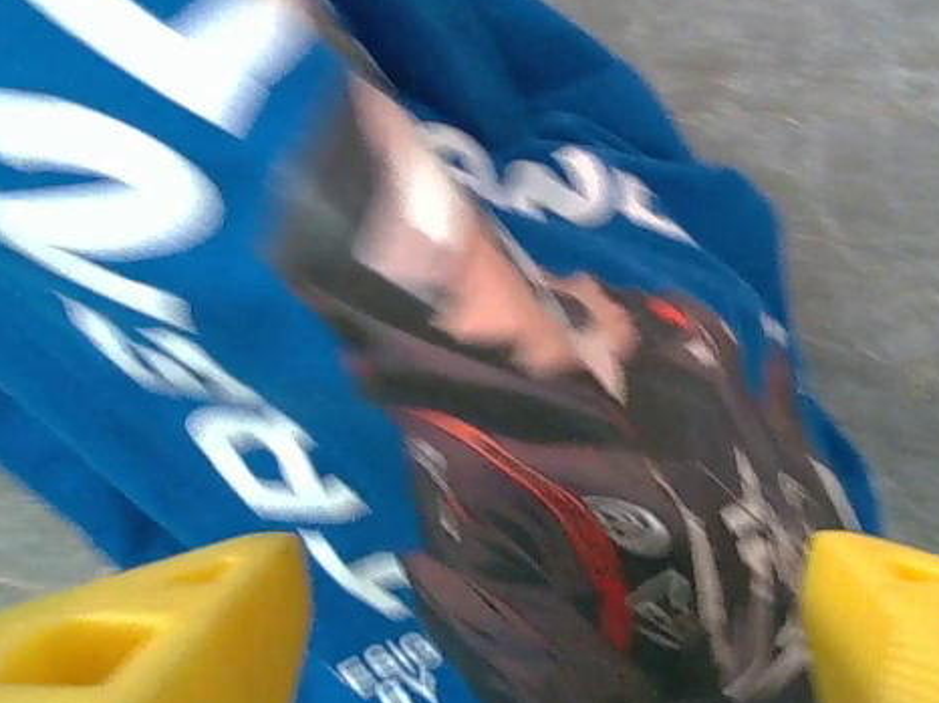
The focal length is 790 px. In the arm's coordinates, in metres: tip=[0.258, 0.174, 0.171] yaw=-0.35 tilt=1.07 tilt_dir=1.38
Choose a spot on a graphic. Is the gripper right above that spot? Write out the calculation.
Graphic: at (621, 506)
Where the gripper would land: (614, 620)
Error right in the picture ≈ 0.003 m
Error up in the picture ≈ 0.014 m
Picture right, in the arm's axes = (cos(yaw), sin(yaw)) = (cos(-0.35), sin(-0.35)) = (0.939, -0.343)
Picture up, in the arm's axes = (-sin(yaw), cos(yaw)) = (0.343, 0.939)
Move = error right × picture right + error up × picture up = 0.003 × (0.939, -0.343) + 0.014 × (0.343, 0.939) = (0.008, 0.012) m
Target = tip + move = (0.258, 0.174) + (0.008, 0.012) = (0.266, 0.186) m
Distance to move = √(0.008² + 0.012²) = 0.014 m
Lined up (within 0.02 m)? 0.014 < 0.02, so yes
